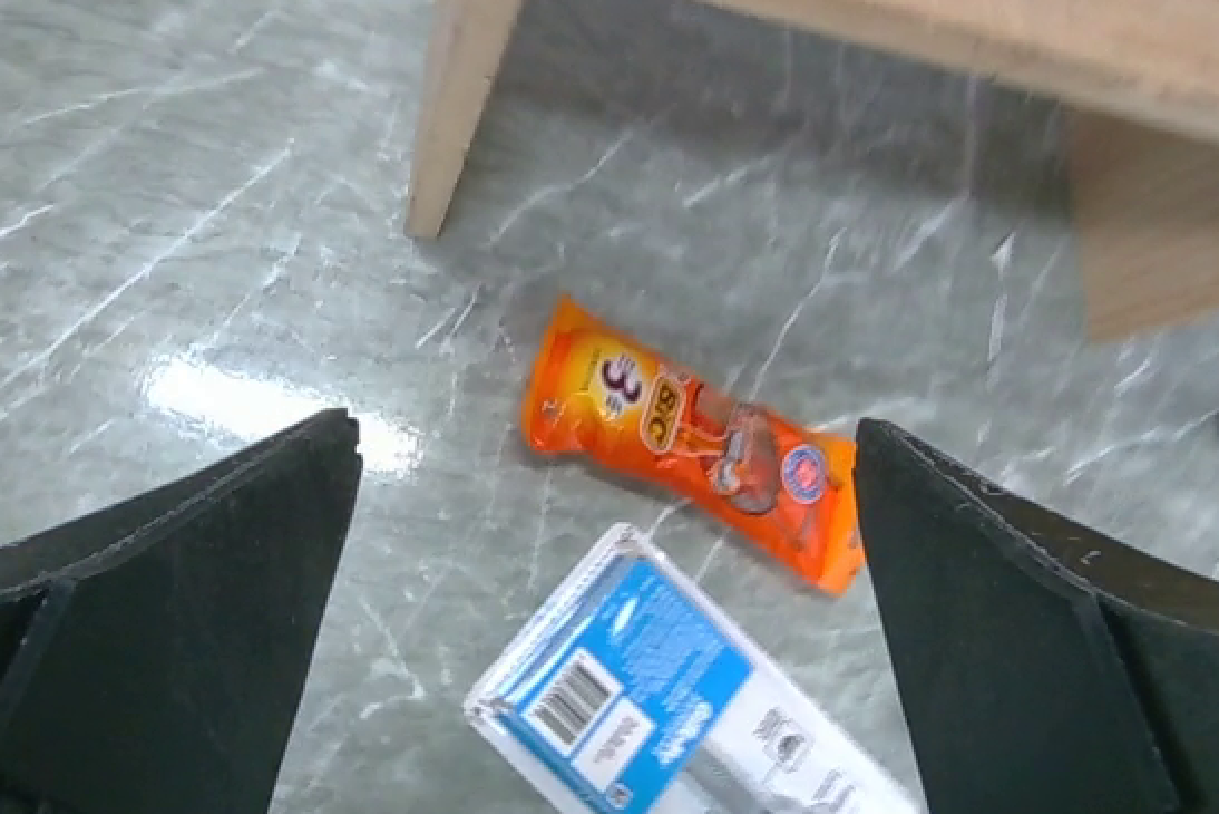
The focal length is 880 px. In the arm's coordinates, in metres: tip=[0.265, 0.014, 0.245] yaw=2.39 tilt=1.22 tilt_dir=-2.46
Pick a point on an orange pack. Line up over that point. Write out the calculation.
Orange pack: at (605, 398)
Going straight down, the gripper lands at: (428, 537)
Error right in the image ≈ 0.063 m
Error up in the image ≈ 0.056 m
Image right, in the arm's axes = (cos(yaw), sin(yaw)) = (cos(2.39), sin(2.39)) = (-0.731, 0.683)
Image up, in the arm's axes = (-sin(yaw), cos(yaw)) = (-0.683, -0.731)
Move = error right * image right + error up * image up = 0.063 * (-0.731, 0.683) + 0.056 * (-0.683, -0.731) = (-0.084, 0.002) m
Goal = tip + move = (0.265, 0.014) + (-0.084, 0.002) = (0.181, 0.016) m
Length of the move = sqrt((-0.084)^2 + 0.002^2) = 0.084 m
Lined up before moving (within 0.02 m)? 0.084 >= 0.02, so no
